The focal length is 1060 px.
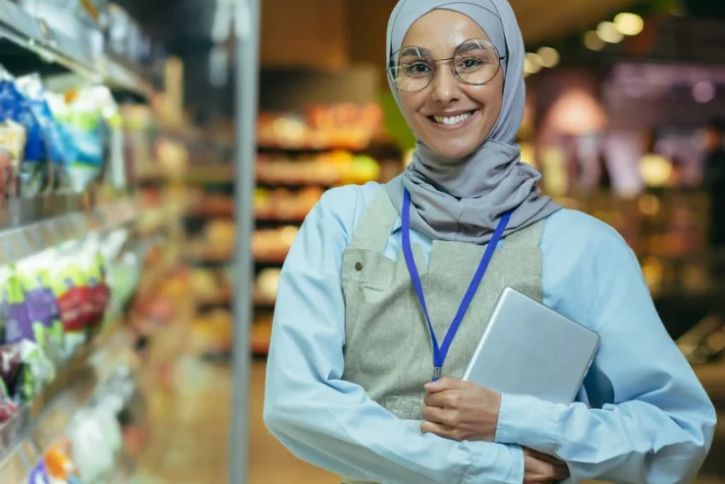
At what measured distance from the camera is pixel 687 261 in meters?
10.3

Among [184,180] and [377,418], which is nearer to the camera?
[377,418]

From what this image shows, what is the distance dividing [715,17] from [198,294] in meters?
9.26

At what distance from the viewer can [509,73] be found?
1504 mm

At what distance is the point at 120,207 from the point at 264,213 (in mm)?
6772

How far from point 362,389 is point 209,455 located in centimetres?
334

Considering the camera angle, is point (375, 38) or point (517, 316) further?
point (375, 38)

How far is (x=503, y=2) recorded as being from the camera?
1514mm

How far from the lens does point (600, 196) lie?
1134 cm

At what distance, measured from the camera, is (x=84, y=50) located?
224cm

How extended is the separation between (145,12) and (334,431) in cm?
301

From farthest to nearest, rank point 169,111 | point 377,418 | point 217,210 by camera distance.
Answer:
point 217,210
point 169,111
point 377,418

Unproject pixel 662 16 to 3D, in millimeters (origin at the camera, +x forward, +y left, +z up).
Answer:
(12957, -3652, 2744)

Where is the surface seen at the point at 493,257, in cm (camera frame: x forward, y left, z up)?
(148, -18, -2)

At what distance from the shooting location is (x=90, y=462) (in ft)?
9.00

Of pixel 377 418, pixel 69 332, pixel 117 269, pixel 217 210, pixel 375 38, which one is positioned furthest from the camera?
pixel 375 38

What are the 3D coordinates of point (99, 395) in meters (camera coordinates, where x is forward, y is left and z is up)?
(2.98, 0.74, -0.43)

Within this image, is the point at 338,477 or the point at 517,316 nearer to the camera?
the point at 517,316

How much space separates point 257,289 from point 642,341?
8143 millimetres

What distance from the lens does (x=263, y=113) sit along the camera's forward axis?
32.6ft

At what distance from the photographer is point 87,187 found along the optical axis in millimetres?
2502

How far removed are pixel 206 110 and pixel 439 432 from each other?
4622 millimetres

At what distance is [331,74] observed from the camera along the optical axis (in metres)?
9.94
